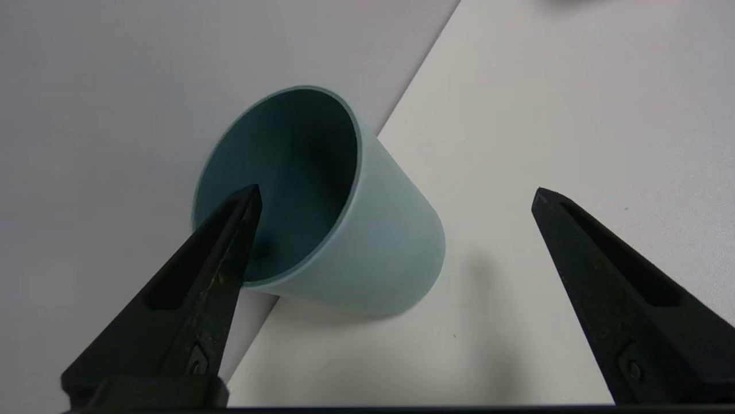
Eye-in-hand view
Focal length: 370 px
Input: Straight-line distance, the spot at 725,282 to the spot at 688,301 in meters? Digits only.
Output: 0.108
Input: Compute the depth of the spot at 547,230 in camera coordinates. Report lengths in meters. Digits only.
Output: 0.113
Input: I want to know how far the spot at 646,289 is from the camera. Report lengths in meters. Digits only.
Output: 0.081
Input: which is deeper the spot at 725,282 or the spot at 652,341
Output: spot at 725,282
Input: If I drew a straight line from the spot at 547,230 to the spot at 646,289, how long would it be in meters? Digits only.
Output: 0.034
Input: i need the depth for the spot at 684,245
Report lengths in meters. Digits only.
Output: 0.158
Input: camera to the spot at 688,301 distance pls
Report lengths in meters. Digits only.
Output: 0.075
